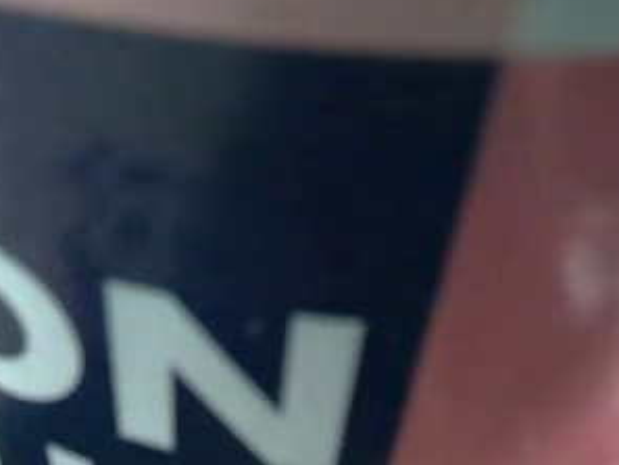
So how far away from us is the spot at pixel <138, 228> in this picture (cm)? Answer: Roughly 4cm
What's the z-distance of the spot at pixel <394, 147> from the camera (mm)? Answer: Roughly 41mm
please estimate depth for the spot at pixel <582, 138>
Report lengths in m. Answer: Roughly 0.04m
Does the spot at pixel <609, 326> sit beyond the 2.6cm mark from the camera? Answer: Yes
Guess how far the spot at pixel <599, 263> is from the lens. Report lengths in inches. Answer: Roughly 2in
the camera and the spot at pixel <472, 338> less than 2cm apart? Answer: No
